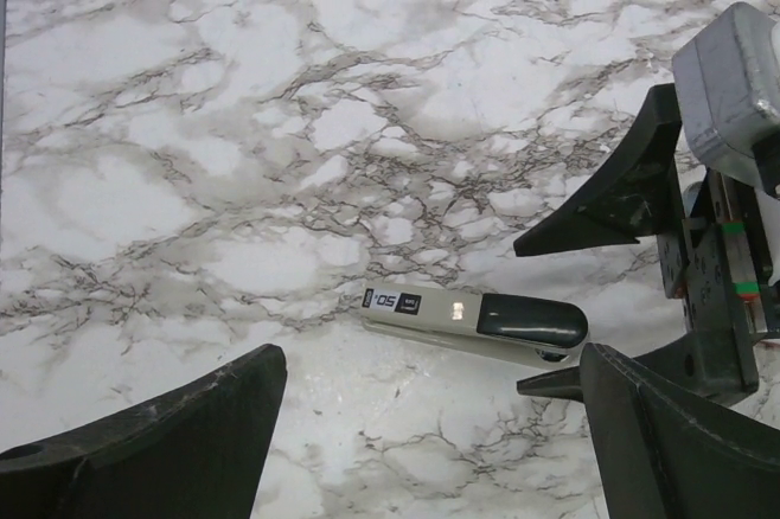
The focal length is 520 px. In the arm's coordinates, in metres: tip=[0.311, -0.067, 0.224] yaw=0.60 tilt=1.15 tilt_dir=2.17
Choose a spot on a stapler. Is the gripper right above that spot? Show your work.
Stapler: pixel (526, 331)
Going straight down, the gripper lands at: (444, 403)
Error right in the picture ≈ 0.048 m
Error up in the picture ≈ 0.036 m
Picture right, in the arm's axes = (cos(yaw), sin(yaw)) = (cos(0.60), sin(0.60)) = (0.825, 0.565)
Picture up, in the arm's axes = (-sin(yaw), cos(yaw)) = (-0.565, 0.825)
Move = error right * picture right + error up * picture up = 0.048 * (0.825, 0.565) + 0.036 * (-0.565, 0.825) = (0.019, 0.057) m
Goal = tip + move = (0.311, -0.067) + (0.019, 0.057) = (0.330, -0.010) m
Length of the move = sqrt(0.019^2 + 0.057^2) = 0.060 m
Lined up (within 0.02 m)? 0.060 >= 0.02, so no
